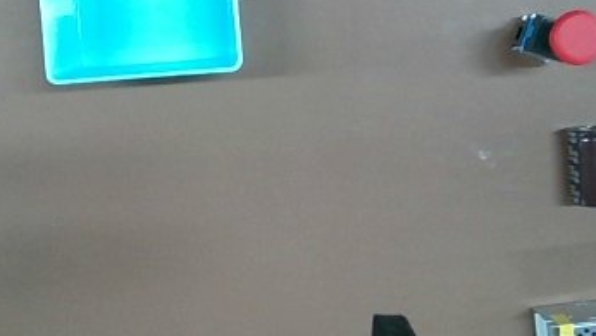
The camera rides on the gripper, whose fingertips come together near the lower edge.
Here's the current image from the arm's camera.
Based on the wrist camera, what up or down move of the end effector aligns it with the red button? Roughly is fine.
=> 7 cm up.
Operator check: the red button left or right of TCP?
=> Right.
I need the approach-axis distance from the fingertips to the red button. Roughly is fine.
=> 30 cm.
